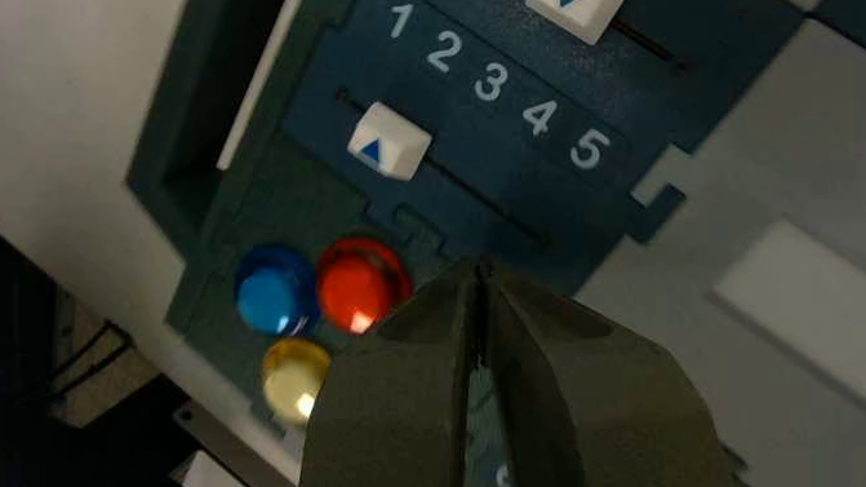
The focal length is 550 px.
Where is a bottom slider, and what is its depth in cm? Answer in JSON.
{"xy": [391, 141], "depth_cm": 14.2}
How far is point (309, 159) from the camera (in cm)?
16.9
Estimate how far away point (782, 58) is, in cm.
11.9
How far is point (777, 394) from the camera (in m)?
0.137
